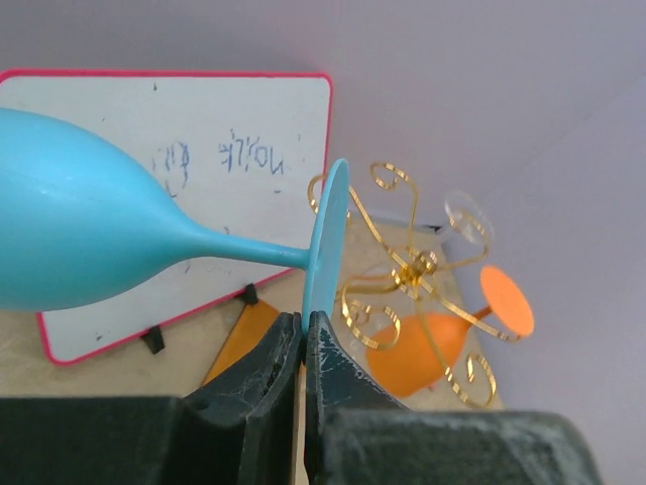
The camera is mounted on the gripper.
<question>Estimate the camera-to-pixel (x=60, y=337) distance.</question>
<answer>roughly 17.6 inches</answer>
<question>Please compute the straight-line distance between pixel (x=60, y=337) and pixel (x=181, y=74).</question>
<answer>roughly 11.8 inches</answer>
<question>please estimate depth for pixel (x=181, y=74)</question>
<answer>roughly 17.7 inches</answer>
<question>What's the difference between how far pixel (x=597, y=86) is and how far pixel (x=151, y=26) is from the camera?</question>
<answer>roughly 10.4 inches</answer>
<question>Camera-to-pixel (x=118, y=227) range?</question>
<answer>roughly 5.8 inches</answer>
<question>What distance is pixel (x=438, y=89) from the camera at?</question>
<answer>roughly 27.5 inches</answer>
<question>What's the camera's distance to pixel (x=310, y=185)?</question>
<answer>roughly 25.3 inches</answer>
